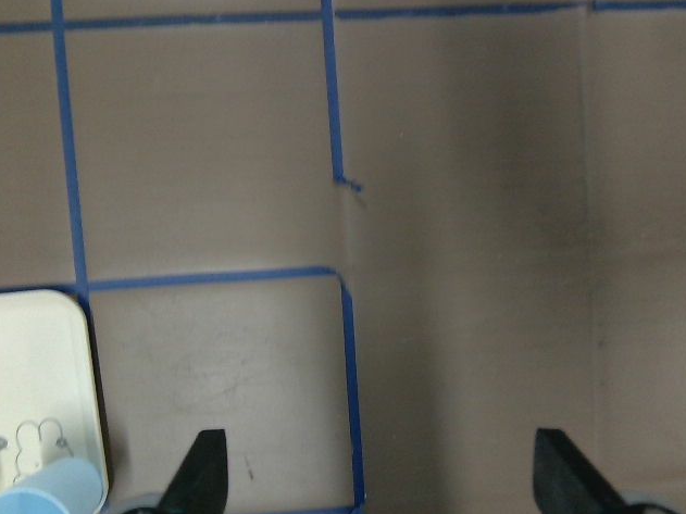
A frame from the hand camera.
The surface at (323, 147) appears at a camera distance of 47 cm.
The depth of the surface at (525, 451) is 49 cm.
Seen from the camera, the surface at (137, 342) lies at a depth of 47 cm.
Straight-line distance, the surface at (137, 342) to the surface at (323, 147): 25 cm.
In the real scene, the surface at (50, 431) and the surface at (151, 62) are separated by 35 cm, point to point.
